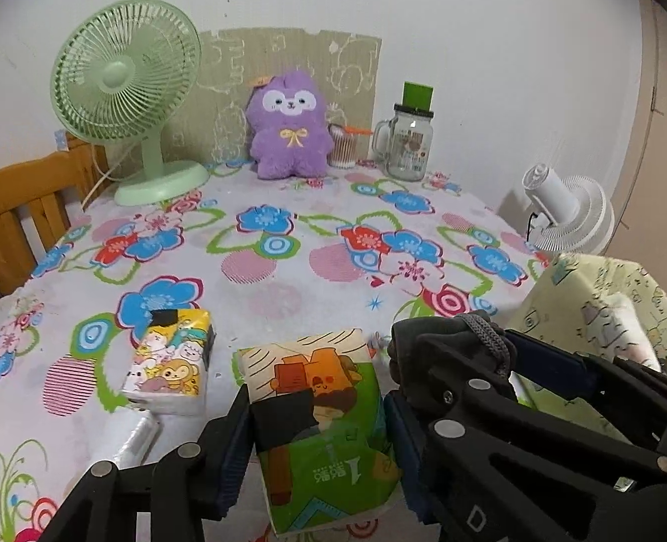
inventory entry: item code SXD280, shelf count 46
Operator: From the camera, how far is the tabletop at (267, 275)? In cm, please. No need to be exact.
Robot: 28 centimeters
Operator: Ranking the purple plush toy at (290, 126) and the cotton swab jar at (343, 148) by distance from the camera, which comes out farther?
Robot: The cotton swab jar
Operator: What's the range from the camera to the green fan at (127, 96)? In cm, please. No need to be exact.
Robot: 28 centimeters
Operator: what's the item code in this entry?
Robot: the item code is SXD280.
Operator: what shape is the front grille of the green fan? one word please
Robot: round
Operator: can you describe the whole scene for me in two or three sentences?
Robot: a table with a colorful flowered cloth stands against a pale wall, with a green fan, a purple plush toy and a glass mug with a green lid toward the back. closer to the camera, a black gripper is around a green illustrated packet, with a smaller cartoon packet to its left and a dark pouch to its right. another fan, a white one, is off to the right.
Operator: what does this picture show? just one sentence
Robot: a black gripper reaches over a flower-patterned table holding small printed packets, a plush toy, a fan and a few other household things.
